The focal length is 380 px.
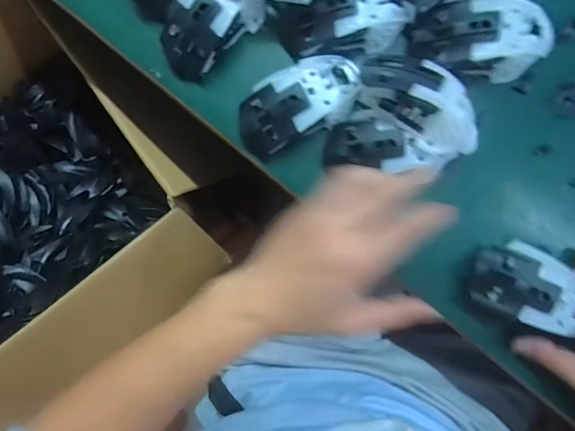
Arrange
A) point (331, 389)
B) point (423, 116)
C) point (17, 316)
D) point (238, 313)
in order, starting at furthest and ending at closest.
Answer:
1. point (17, 316)
2. point (331, 389)
3. point (423, 116)
4. point (238, 313)

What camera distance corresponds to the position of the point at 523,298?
1.098 feet

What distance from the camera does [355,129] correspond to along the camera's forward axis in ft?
1.153

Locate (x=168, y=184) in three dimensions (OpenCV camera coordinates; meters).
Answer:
(-0.150, -0.039, 0.460)

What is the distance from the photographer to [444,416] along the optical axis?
416 mm

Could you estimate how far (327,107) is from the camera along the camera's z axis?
13.62 inches

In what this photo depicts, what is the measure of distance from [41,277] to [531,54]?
0.692 metres

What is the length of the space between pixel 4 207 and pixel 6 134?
11.7cm

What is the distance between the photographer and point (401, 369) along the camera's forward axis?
43.6 centimetres

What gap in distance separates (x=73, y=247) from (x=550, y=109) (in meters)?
0.652

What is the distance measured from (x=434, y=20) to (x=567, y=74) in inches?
5.00

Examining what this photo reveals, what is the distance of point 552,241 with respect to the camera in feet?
1.244

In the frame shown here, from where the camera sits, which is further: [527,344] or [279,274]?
[527,344]

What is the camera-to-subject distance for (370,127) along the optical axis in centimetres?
34.5

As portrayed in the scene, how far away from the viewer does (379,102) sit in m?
0.330

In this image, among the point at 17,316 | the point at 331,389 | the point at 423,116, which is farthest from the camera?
the point at 17,316

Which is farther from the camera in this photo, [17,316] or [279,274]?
[17,316]

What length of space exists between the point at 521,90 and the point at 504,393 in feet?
1.125

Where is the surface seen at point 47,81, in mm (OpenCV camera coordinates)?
(-385, -215, 579)

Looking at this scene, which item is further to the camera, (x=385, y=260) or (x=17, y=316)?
(x=17, y=316)

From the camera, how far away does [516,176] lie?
0.392 metres

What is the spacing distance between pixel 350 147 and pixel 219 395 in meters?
0.316

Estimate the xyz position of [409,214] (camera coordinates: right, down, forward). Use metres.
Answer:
(0.085, 0.000, 0.277)
